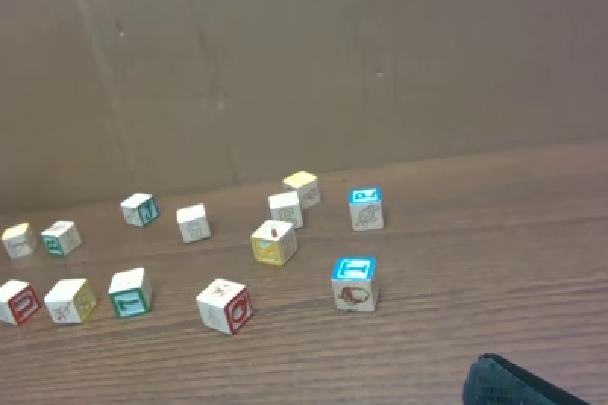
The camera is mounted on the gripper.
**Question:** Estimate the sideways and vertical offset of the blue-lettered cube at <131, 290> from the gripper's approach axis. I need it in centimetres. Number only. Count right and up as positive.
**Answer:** (-9.1, -18.3)

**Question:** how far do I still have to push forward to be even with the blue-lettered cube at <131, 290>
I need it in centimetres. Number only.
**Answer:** 28.9

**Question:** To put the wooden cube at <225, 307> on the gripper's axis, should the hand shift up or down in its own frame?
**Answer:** down

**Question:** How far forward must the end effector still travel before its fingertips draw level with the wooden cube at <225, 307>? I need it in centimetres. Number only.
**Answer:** 24.0

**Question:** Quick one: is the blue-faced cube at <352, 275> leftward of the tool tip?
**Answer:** no

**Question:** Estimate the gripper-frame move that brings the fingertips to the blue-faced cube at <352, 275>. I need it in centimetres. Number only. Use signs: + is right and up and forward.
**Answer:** (9.0, -13.8, 24.6)

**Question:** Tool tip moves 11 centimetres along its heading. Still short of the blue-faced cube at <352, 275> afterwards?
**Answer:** yes

